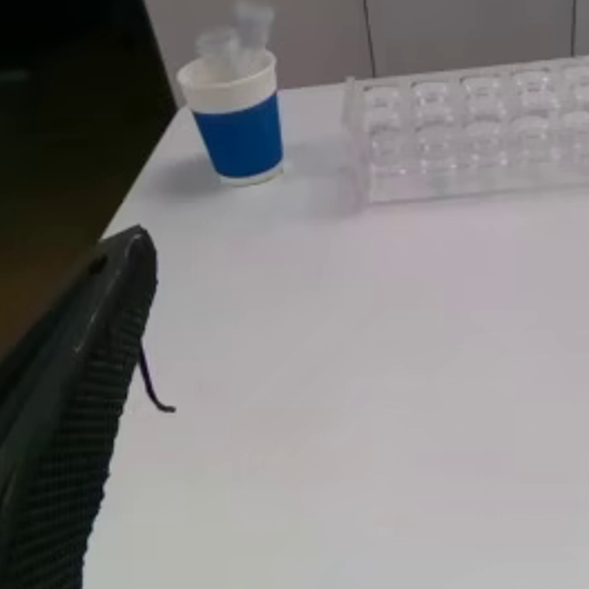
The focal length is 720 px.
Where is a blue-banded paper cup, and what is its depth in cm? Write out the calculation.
Pixel: (235, 105)
Opposite edges: (227, 81), (238, 183)
Span in the image = √((238 - 227)² + (183 - 81)²) = 103 px
Real span ≈ 8.4 cm
Distance = focal length · real span / span in the image = 720 · 8.4 / 103 = 58.7 cm
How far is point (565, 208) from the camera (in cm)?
50.2
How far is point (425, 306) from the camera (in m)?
0.442
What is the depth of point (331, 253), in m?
0.500
